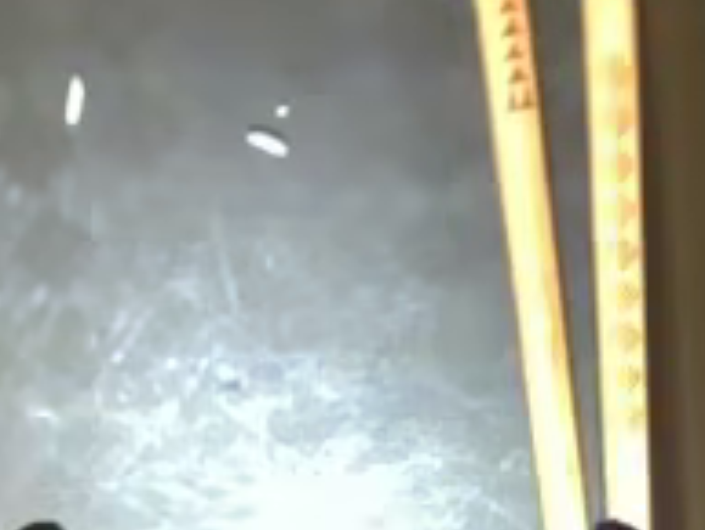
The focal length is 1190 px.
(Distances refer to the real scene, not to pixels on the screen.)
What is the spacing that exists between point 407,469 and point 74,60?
8.8 cm

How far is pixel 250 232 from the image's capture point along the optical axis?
0.190 meters

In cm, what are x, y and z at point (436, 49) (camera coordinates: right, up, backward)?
(1.3, 3.3, -17.9)

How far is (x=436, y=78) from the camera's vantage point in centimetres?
18.1

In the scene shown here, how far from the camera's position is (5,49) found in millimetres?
179

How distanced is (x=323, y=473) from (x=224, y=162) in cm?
5.8

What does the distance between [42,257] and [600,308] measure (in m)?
0.091

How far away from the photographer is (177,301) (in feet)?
0.639

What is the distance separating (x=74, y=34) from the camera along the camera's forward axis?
17.8cm

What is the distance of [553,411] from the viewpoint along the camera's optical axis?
0.201m

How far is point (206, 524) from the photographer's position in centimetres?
21.0

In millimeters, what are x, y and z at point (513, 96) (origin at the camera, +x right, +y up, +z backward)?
(24, 26, -180)

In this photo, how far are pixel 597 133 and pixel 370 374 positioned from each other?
5.4cm

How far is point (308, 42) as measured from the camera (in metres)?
0.179

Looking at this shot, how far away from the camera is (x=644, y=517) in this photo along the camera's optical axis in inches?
8.18

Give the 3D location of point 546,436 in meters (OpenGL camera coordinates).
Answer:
(0.032, -0.029, -0.203)

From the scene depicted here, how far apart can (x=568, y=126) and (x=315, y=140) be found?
39mm

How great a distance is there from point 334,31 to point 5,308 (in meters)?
0.072
